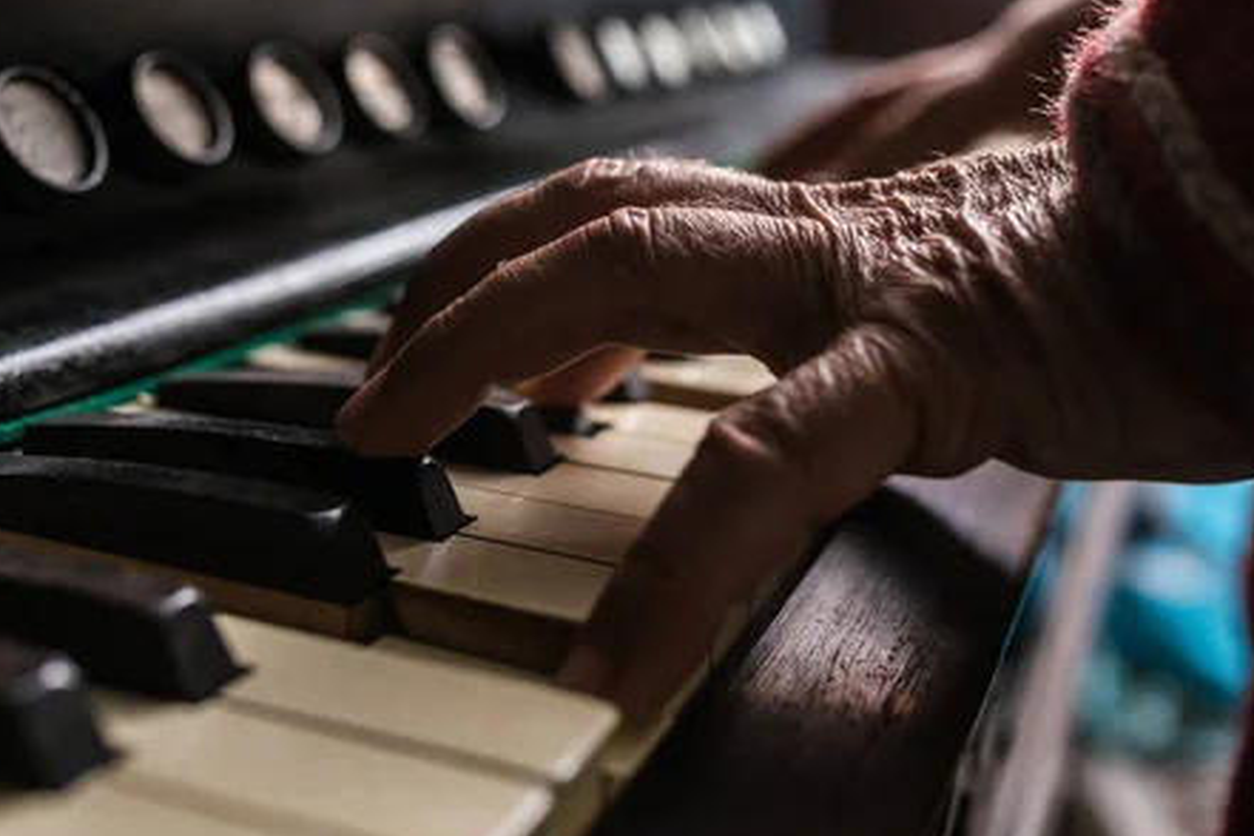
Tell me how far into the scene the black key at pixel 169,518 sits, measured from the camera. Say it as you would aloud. Thirty-five centimetres
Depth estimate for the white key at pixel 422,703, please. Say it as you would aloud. Thirty-one centimetres
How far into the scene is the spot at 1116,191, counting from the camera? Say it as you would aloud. Thirty-four centimetres
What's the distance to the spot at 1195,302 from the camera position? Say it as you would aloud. Thirty-three centimetres
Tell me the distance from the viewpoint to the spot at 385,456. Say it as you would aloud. Thirty-seven centimetres
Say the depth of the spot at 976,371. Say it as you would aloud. Thirty-four centimetres
